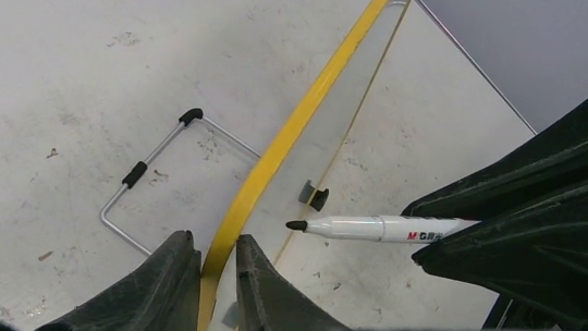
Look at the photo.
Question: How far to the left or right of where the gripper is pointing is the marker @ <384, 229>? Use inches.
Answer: 2.3 inches right.

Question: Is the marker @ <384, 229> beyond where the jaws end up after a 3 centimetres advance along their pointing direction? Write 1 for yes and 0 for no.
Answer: 0

